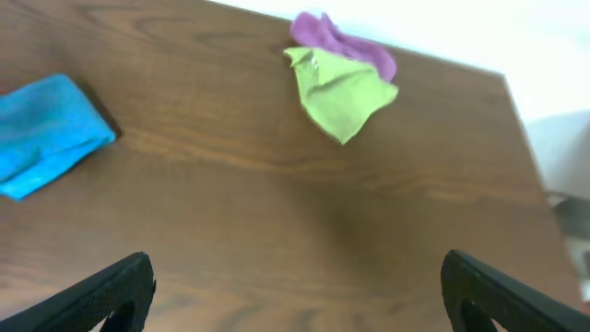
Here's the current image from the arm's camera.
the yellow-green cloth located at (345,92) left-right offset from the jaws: Right by 8.5 cm.
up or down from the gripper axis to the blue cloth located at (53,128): Down.
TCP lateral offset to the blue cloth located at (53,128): Left by 29.1 cm.
